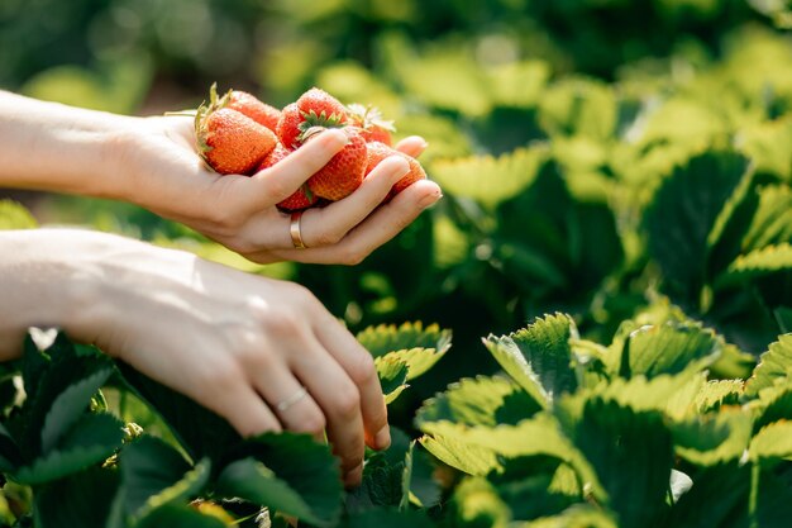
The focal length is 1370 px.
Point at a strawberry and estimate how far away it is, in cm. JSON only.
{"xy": [230, 137], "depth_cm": 62.1}
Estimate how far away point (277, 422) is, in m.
0.545
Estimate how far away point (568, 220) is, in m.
0.755
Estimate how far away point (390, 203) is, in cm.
62.1
